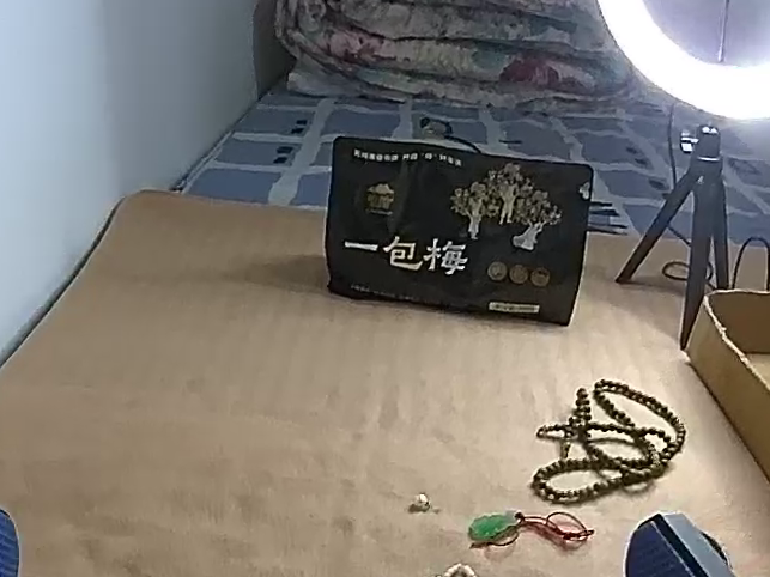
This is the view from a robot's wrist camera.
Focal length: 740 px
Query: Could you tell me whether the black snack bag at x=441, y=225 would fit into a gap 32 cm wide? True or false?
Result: true
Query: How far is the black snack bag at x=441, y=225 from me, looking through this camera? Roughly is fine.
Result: 66 cm from the camera.
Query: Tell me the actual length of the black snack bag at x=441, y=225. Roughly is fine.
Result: It's about 24 cm long.
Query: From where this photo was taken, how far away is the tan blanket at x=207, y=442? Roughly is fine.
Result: It's roughly 51 cm from the lens.
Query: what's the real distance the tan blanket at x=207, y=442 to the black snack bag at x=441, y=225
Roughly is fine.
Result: Somewhere around 29 cm.
